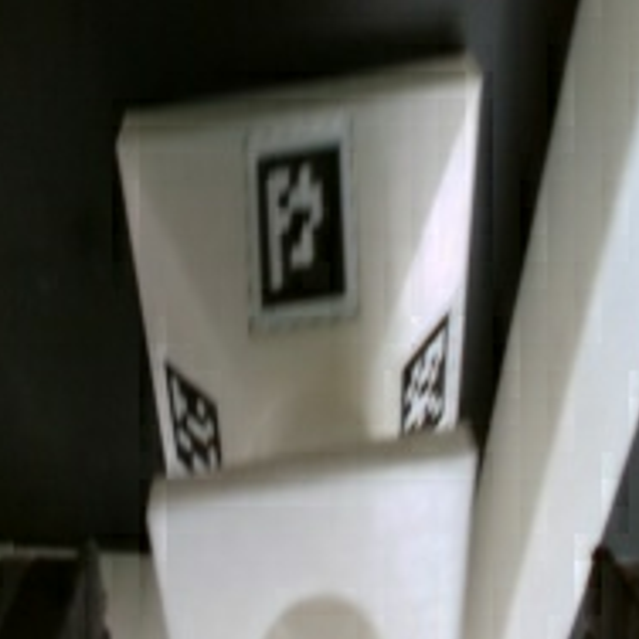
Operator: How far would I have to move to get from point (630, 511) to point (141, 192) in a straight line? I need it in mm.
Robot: Around 170 millimeters
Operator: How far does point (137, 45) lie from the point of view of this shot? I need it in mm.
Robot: Around 126 millimeters
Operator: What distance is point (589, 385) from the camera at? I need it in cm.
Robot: Around 13.3 centimeters
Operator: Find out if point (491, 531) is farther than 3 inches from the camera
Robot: Yes
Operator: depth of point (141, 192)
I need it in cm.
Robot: Around 13.2 centimeters
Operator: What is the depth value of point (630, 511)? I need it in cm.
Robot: Around 18.8 centimeters
